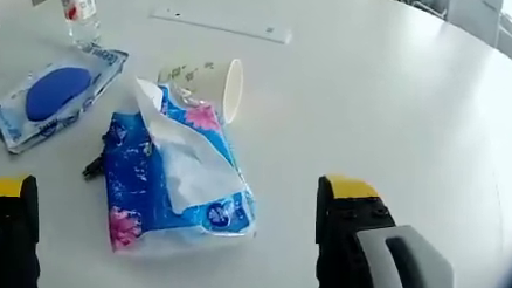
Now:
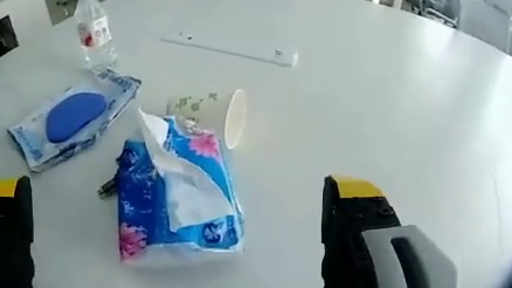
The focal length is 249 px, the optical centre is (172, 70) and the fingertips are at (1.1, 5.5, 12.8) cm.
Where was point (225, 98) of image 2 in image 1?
[222, 67]
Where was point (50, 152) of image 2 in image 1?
[30, 131]
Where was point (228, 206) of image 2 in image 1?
[237, 181]
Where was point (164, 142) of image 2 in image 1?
[159, 110]
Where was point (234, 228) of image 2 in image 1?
[242, 209]
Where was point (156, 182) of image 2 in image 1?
[150, 157]
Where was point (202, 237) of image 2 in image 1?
[207, 219]
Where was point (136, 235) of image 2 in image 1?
[128, 221]
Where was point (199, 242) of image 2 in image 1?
[205, 226]
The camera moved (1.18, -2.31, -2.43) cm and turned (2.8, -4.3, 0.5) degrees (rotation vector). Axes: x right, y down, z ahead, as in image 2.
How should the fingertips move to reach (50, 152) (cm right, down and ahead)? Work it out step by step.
In image 1: (30, 131)
Lens distortion: too large to triangulate
Estimated depth ≈ 30.3 cm
Right of the camera ≈ -17.0 cm
Down from the camera ≈ 11.5 cm
From the fingertips = (right, down, depth) - fingertips = (-17.0, 11.5, 30.3) - (1.1, 5.5, 12.8) = (-18.1, 6.0, 17.5) cm
Between the fingers? no
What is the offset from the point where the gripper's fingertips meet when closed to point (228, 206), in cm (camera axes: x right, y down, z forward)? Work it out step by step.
In image 1: (237, 181)
Lens distortion: significant, but it mostly cancels in the depth
Without the rotation = (237, 181) rotated by (-2.8, 4.3, -0.5) degrees = (260, 198)
Disparity in x = 260 - 228 = 32 px
Pixels from centre = 260 - 172 = 88 px
Depth = (focal length × move right - pixels from centre × move ahead) / disparity = (249 × 1.18 - 88 × (-2.43)) / 32 = (293.82 - (-213.84)) / 32 = 507.66 / 32 = 15.9 cm
Right of the camera ≈ 4.1 cm
Down from the camera ≈ 10.0 cm
From the fingertips = (right, down, depth) - fingertips = (4.1, 10.0, 15.9) - (1.1, 5.5, 12.8) = (3.0, 4.5, 3.1) cm
Between the fingers? no
